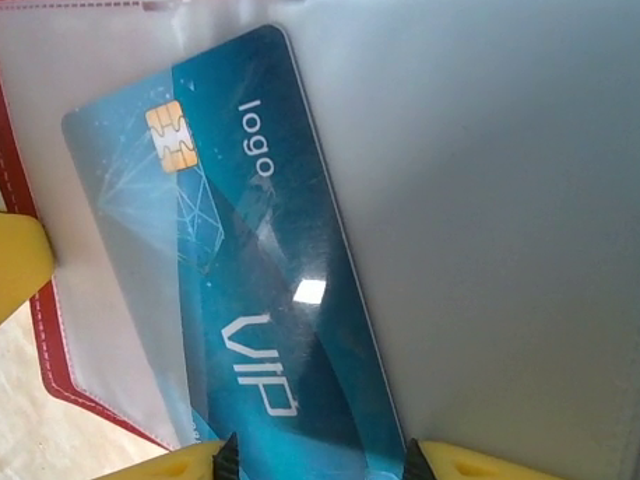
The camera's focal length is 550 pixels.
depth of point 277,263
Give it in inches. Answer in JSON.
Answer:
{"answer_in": 4}
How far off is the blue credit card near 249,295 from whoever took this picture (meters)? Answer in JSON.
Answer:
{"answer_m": 0.09}
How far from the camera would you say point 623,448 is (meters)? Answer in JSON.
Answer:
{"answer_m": 0.08}
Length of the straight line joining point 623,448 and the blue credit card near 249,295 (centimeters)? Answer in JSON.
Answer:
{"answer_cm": 6}
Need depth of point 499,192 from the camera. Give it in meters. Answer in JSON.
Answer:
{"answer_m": 0.07}
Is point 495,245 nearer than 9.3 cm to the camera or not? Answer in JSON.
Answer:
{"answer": true}
